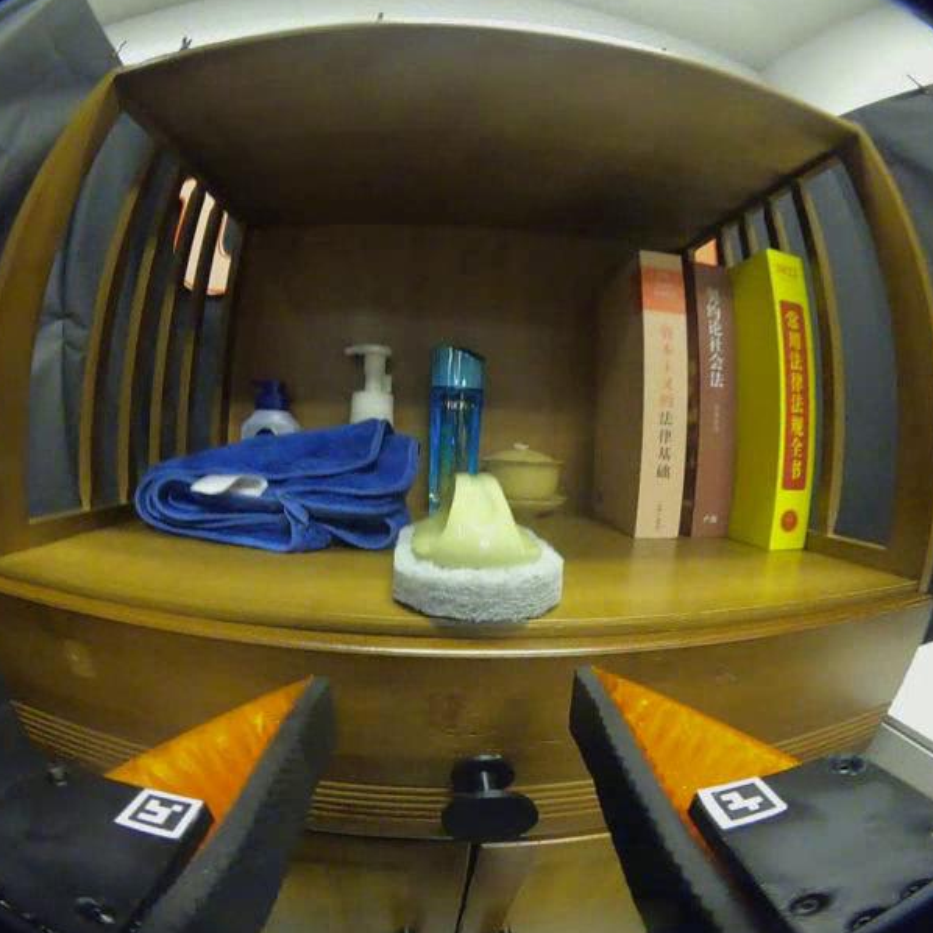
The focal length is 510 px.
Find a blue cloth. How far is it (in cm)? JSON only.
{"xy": [336, 471], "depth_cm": 32.4}
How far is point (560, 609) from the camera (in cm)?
21.6
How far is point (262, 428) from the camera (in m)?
0.500
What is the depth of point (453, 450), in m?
0.498
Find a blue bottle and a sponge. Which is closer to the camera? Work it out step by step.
Blue bottle: pixel (453, 365), depth ≈ 48.0 cm
Sponge: pixel (453, 592), depth ≈ 19.9 cm
Compare the depths: 19.9 < 48.0
Closer: sponge
